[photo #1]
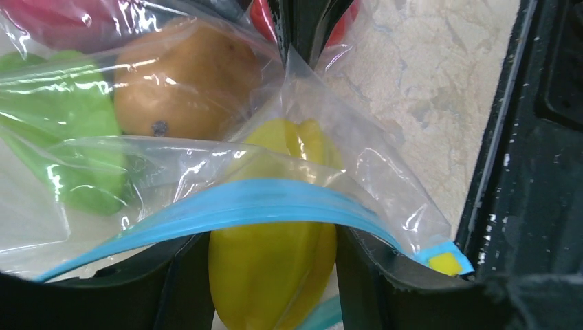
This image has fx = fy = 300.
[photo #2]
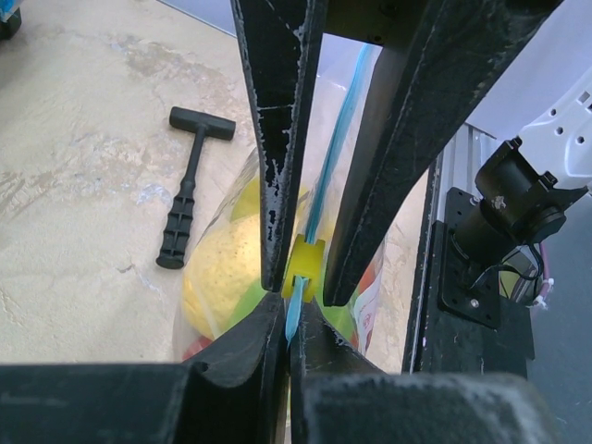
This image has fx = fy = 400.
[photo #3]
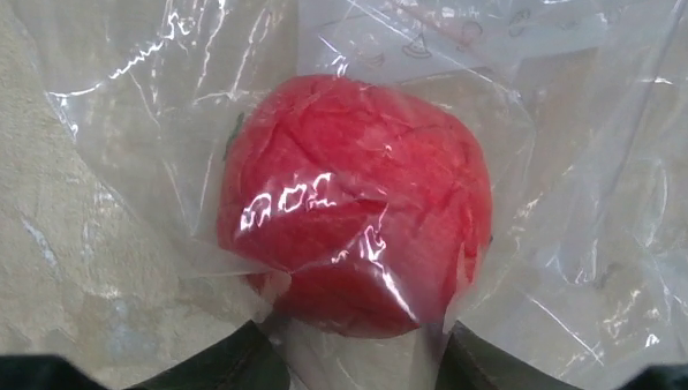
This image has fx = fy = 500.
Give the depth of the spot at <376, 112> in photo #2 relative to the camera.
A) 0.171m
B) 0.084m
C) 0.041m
B)
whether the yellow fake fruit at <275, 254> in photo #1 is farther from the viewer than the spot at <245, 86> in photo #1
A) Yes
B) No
B)
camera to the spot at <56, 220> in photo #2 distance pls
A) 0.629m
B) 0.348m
B)
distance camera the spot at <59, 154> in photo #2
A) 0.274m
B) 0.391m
B)
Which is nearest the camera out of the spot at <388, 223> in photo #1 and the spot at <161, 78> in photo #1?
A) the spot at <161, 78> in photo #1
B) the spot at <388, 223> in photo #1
A)
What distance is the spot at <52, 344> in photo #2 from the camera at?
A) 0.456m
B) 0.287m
B)
